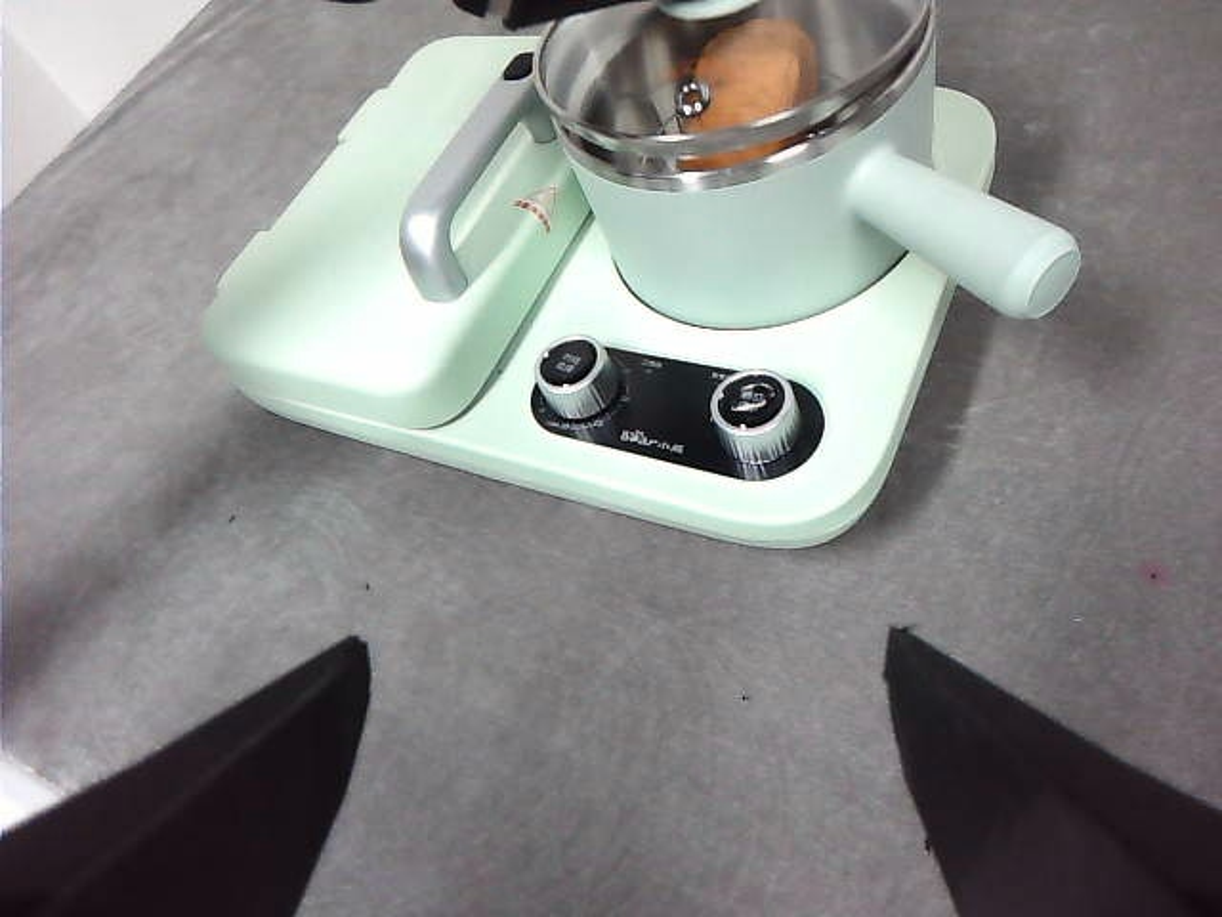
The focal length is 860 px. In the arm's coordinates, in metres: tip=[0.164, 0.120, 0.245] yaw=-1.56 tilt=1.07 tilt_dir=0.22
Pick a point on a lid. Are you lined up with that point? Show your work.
Lid: at (680, 94)
Spot straight below the gripper: below the image
Offset right in the image ~ -0.007 m
Offset up in the image ~ 0.282 m
Image right, in the arm's axes = (cos(yaw), sin(yaw)) = (cos(-1.56), sin(-1.56)) = (0.011, -1.000)
Image up, in the arm's axes = (-sin(yaw), cos(yaw)) = (1.000, 0.011)
Move = offset right * image right + offset up * image up = -0.007 * (0.011, -1.000) + 0.282 * (1.000, 0.011) = (0.282, 0.010) m
Goal = tip + move = (0.164, 0.120) + (0.282, 0.010) = (0.446, 0.130) m
Distance to move = sqrt(0.282**2 + 0.010**2) = 0.282 m
Lined up (within 0.02 m)? 0.282 >= 0.02, so no
